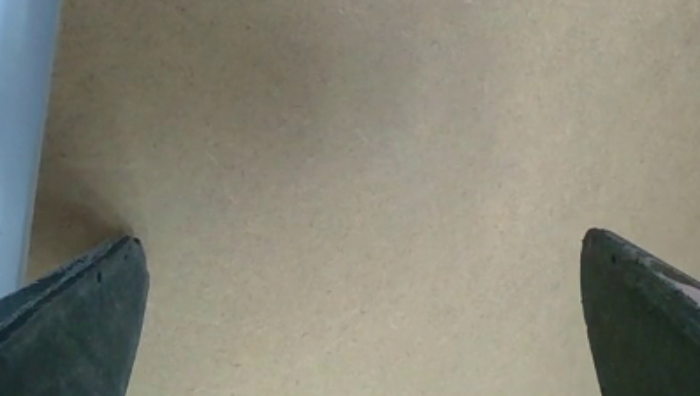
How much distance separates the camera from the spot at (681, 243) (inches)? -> around 11.4 inches
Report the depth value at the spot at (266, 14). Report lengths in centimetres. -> around 14.8 centimetres
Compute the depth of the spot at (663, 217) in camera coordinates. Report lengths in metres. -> around 0.274 metres
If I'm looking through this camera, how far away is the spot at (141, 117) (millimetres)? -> around 144 millimetres
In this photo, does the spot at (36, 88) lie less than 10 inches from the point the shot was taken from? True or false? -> true
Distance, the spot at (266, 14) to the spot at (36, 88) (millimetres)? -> around 45 millimetres
